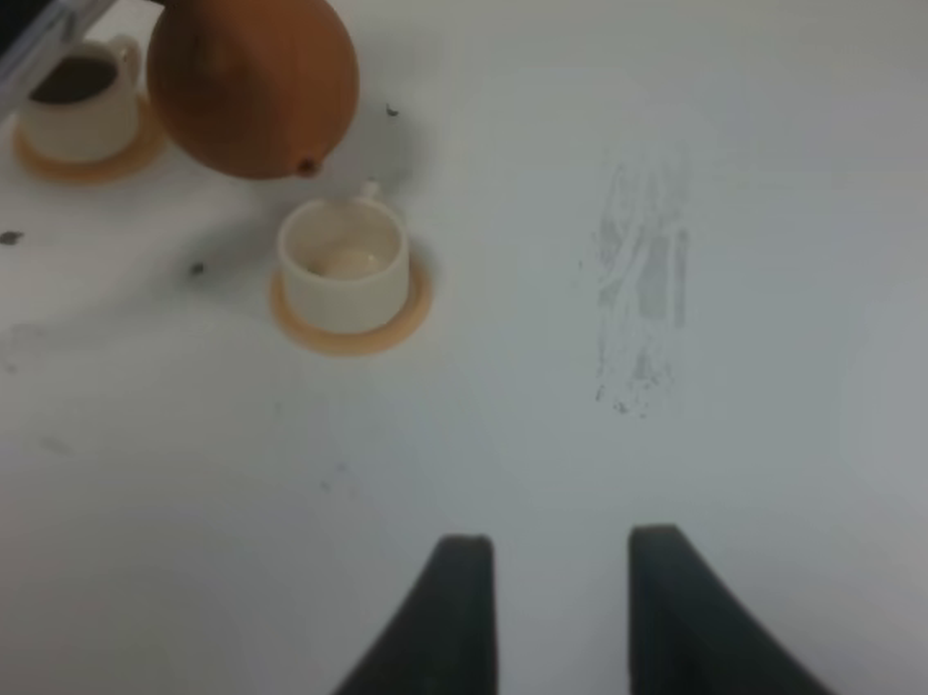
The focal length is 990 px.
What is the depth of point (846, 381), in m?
0.464
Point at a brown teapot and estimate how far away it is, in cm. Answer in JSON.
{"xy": [252, 77], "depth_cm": 39.1}
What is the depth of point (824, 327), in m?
0.485
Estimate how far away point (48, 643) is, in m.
0.356
